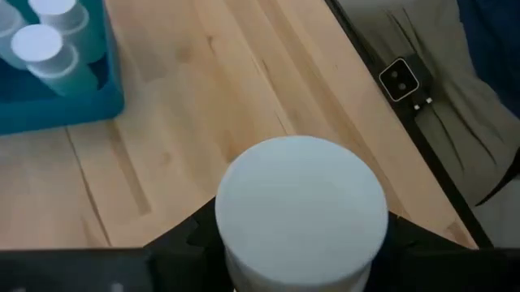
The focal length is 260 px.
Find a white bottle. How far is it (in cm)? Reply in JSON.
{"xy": [49, 56], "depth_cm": 21.1}
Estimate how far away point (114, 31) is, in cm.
31.2
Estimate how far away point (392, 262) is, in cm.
6.2
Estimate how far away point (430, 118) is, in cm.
65.0
